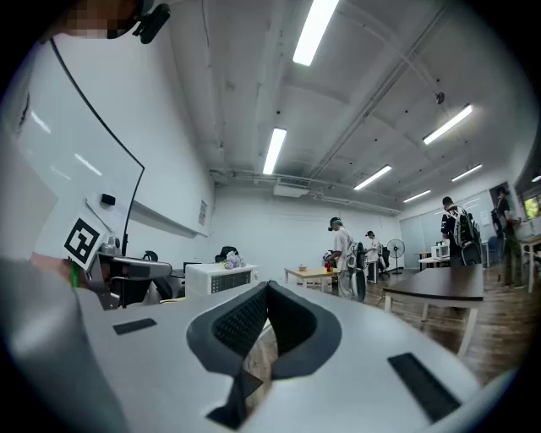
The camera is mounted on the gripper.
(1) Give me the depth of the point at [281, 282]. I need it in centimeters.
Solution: 336.6 centimeters
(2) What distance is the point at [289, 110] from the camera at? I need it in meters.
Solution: 1.790 meters
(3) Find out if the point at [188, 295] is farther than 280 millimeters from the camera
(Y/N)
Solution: Y
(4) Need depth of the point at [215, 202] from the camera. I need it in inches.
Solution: 141.3 inches
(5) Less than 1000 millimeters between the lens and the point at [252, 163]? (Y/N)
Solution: N
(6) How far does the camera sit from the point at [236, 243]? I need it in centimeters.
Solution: 343.4 centimeters
